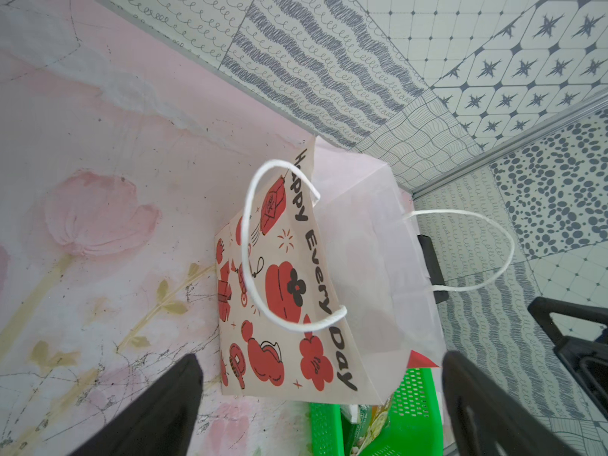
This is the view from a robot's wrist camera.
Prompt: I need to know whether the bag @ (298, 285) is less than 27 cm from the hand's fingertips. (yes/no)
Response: yes

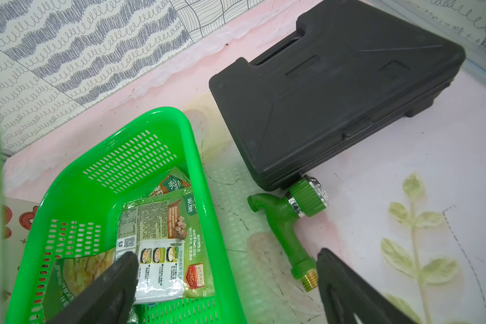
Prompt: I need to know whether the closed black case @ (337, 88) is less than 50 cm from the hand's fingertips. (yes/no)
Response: yes

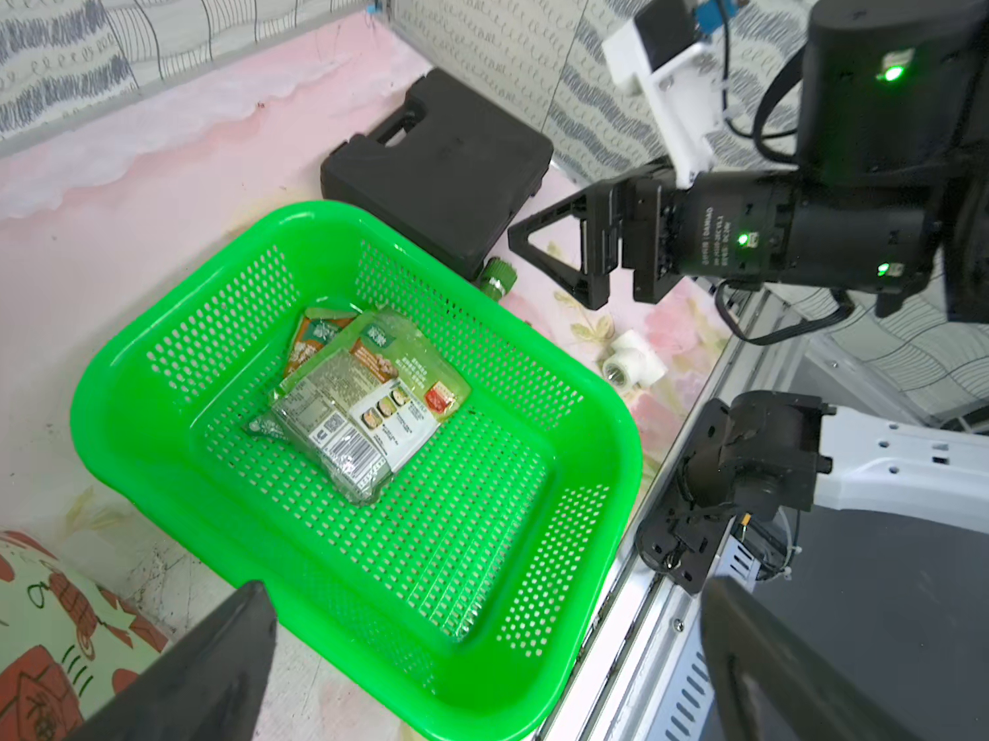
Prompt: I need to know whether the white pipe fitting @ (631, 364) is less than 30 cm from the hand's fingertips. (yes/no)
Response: no

